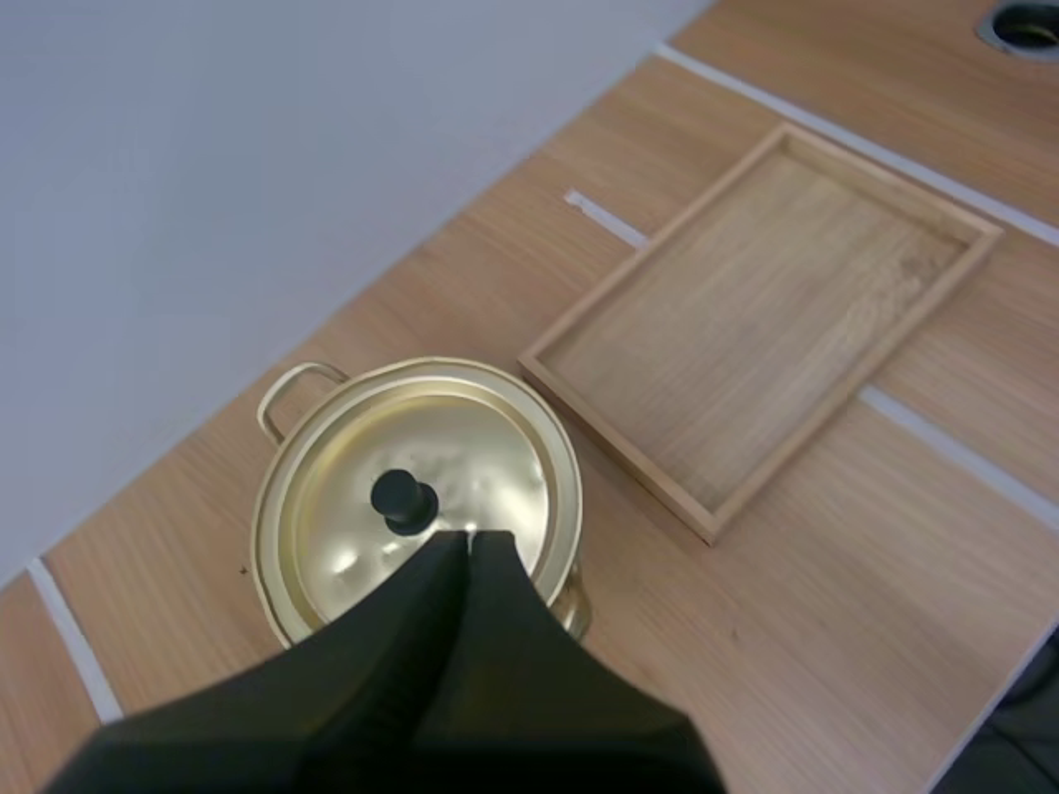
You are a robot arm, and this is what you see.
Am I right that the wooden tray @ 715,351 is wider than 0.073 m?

yes

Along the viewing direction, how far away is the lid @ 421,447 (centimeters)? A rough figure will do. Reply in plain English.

The distance from the camera to the lid @ 421,447 is 33 cm.

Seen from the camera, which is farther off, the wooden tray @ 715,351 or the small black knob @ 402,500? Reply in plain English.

As for the wooden tray @ 715,351 and the small black knob @ 402,500, the farther away is the wooden tray.

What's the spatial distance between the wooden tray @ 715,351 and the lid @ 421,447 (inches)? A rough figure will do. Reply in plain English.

The straight-line distance between the wooden tray @ 715,351 and the lid @ 421,447 is 7 in.

